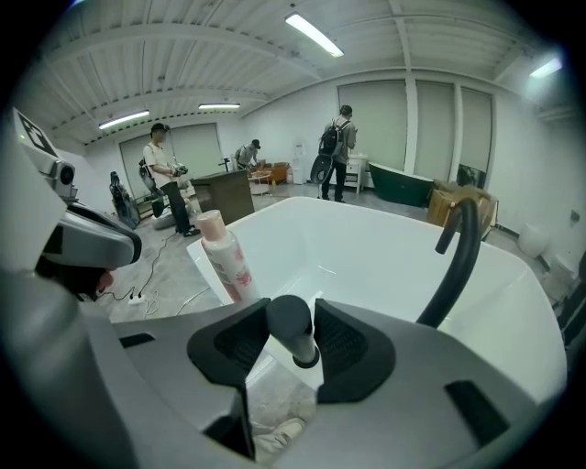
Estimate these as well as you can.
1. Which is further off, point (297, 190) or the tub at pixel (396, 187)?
That would be point (297, 190).
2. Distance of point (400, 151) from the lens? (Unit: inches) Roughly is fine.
It's 89 inches away.
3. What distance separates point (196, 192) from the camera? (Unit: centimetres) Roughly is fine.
Maybe 172 centimetres.
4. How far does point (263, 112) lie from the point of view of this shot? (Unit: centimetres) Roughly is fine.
Looks like 381 centimetres.
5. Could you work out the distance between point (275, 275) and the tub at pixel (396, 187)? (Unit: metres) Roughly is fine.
About 2.60 metres, straight-line.
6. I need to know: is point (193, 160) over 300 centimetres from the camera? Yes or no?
Yes
